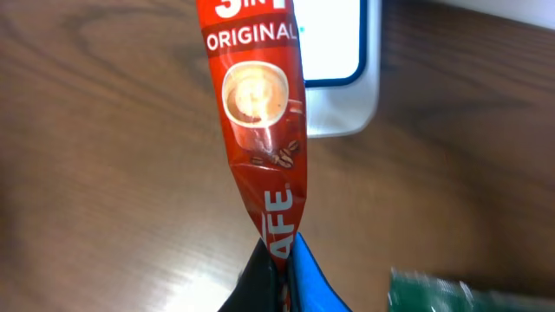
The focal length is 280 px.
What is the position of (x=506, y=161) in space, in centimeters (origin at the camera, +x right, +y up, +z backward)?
(19.1, -0.6, -23.0)

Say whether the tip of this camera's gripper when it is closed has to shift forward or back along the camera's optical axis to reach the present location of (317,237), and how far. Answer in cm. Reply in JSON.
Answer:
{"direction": "forward", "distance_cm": 13.9}

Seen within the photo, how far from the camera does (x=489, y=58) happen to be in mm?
236

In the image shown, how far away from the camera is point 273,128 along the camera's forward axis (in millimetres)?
68

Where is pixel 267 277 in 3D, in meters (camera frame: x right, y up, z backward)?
(-0.002, -0.029, -0.066)

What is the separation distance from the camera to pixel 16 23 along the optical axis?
0.26 metres

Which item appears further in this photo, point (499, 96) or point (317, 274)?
point (499, 96)

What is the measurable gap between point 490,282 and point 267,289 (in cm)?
25.0

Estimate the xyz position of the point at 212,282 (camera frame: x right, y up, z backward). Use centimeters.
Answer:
(-5.2, -10.7, -23.5)

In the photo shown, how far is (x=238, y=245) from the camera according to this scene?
236 millimetres

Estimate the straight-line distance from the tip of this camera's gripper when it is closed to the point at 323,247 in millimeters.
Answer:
150

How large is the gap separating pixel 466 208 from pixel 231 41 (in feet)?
0.80

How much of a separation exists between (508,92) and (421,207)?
4.81 inches

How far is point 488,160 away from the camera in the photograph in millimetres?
231

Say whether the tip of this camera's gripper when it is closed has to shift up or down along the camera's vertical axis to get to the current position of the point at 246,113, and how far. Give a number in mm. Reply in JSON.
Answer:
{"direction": "up", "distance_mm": 45}

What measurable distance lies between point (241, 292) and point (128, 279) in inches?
8.91

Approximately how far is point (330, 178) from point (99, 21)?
0.828 ft

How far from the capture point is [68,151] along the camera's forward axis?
248mm

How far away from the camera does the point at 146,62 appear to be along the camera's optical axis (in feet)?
0.82

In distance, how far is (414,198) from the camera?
232 millimetres

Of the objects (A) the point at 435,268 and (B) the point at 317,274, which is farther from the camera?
(A) the point at 435,268

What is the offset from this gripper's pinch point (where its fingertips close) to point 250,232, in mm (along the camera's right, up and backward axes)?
(-21, -31, -142)

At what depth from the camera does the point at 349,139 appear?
0.24 metres

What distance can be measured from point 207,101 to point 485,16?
250mm

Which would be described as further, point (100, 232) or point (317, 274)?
point (100, 232)
